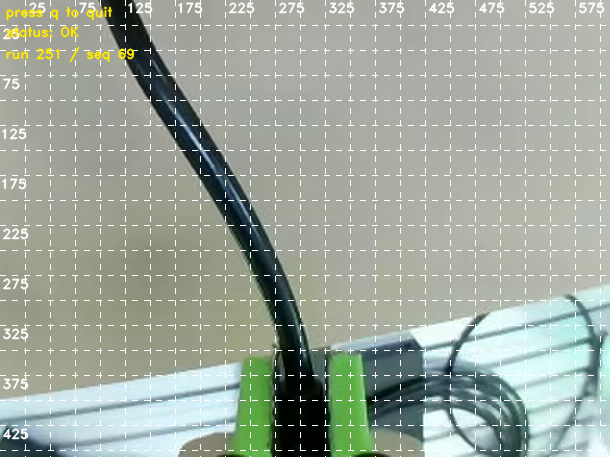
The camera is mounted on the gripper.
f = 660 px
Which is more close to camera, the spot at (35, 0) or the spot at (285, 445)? The spot at (285, 445)
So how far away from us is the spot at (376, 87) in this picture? About 26.3 cm
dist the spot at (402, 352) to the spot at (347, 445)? About 37.8 cm
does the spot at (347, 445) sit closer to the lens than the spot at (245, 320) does Yep
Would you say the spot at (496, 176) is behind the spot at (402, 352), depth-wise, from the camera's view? Nope
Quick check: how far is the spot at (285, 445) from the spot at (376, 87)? About 16.8 cm
